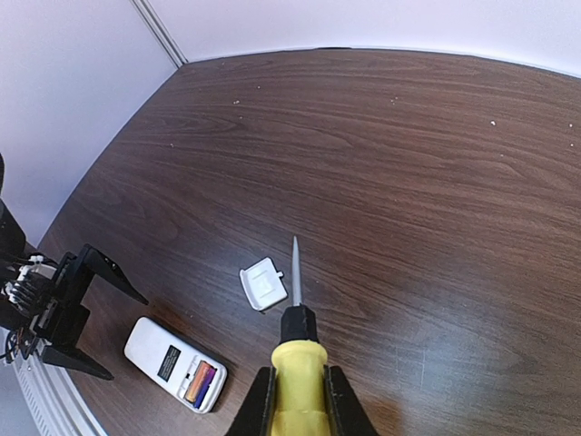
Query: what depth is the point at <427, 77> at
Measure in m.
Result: About 0.394 metres
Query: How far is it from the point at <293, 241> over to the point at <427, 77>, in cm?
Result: About 31.1 centimetres
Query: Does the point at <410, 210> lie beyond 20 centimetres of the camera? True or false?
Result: True
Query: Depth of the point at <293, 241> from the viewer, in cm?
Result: About 31.8 centimetres
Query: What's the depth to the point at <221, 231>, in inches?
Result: About 14.3 inches
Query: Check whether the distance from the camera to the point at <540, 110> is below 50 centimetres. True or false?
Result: True
